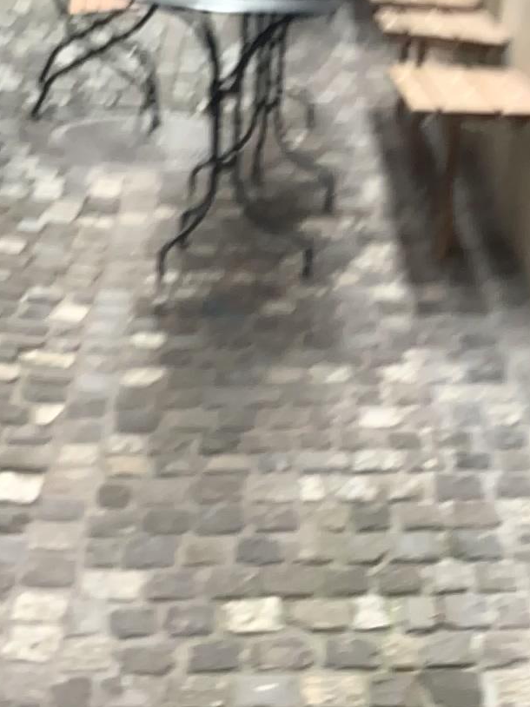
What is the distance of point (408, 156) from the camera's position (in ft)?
15.6

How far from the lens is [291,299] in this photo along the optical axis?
3748 millimetres

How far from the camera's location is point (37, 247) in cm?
406

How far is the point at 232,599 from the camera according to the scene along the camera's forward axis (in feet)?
8.21

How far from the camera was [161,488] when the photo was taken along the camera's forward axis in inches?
112

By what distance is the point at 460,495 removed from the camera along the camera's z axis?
280 centimetres

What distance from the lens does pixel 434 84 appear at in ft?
12.4

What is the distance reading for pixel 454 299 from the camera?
3734 mm

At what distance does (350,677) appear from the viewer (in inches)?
90.6
